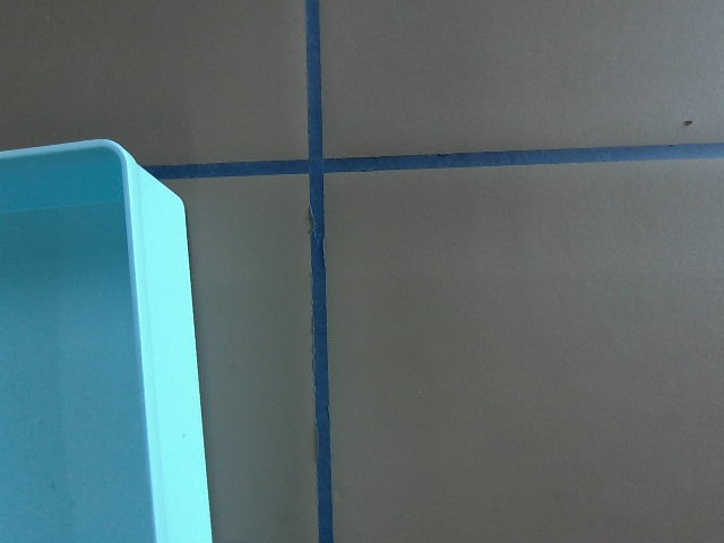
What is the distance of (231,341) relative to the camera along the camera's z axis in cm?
36.9

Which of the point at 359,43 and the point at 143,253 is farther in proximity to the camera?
the point at 359,43

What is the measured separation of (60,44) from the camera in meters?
0.38

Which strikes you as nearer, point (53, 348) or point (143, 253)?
point (143, 253)

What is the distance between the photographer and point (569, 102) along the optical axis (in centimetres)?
36.6

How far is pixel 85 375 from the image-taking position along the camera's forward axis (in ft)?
1.21

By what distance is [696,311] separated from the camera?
0.36 m

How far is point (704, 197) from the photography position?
361 millimetres

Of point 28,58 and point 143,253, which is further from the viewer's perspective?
point 28,58

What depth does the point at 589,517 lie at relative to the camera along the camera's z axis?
1.172ft

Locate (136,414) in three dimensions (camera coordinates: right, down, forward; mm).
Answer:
(-159, 101, 366)

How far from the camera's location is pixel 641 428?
0.36 meters

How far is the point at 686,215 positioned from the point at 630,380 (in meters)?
0.12

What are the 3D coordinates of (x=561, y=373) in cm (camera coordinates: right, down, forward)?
(13.7, 7.2, 36.1)

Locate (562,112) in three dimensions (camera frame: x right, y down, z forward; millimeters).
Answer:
(139, -110, 366)

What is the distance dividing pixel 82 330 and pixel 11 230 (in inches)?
3.51

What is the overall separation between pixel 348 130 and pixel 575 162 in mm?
160

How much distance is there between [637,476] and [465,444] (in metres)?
0.12

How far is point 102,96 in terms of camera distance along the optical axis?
0.38 meters

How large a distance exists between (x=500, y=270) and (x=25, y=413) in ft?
1.15

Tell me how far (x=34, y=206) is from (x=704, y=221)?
0.47 m
